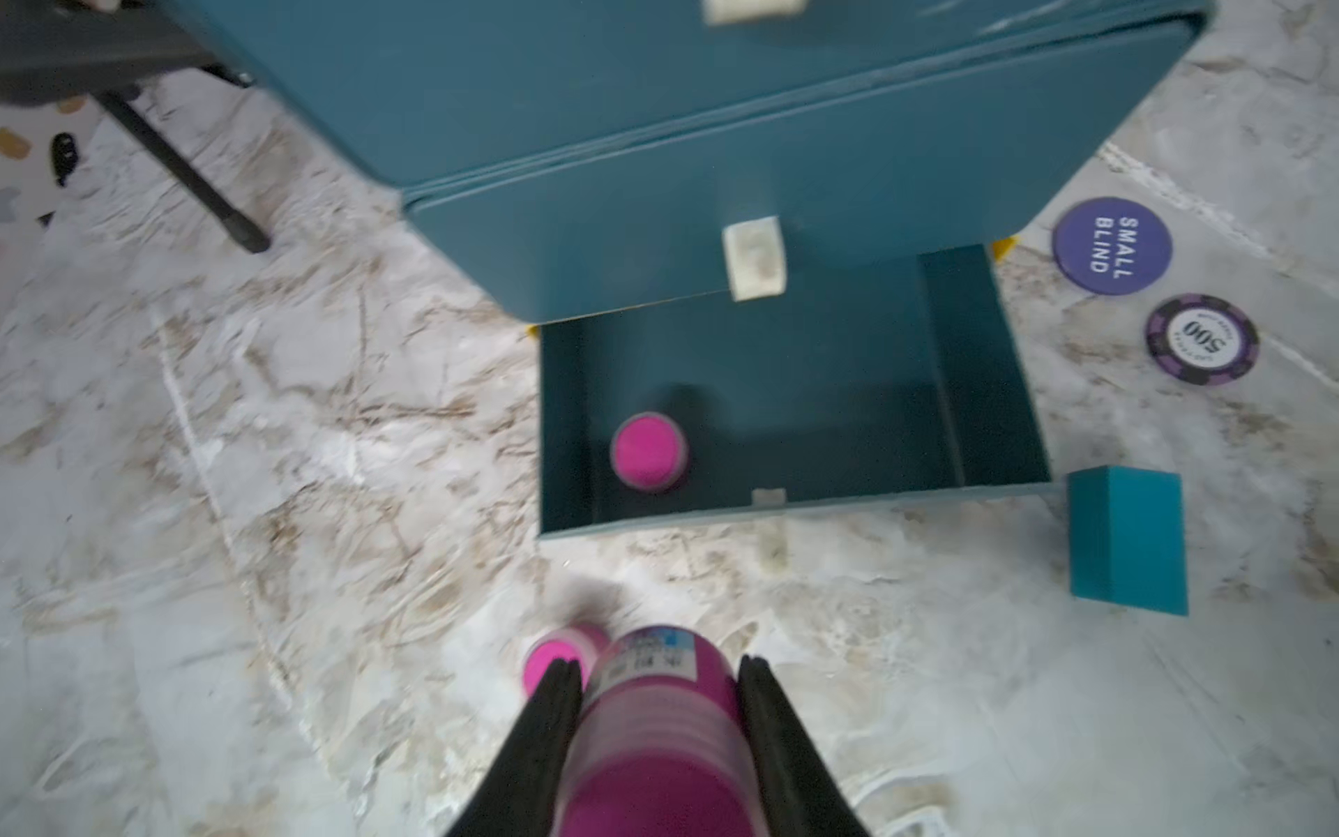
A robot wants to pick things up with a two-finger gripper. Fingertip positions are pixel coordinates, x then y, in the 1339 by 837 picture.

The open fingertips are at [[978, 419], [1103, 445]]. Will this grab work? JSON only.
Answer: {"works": false, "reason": "slips"}

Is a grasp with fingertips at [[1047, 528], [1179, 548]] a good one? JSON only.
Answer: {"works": true}

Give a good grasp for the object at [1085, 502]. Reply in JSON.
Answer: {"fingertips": [[1027, 553], [1204, 589]]}

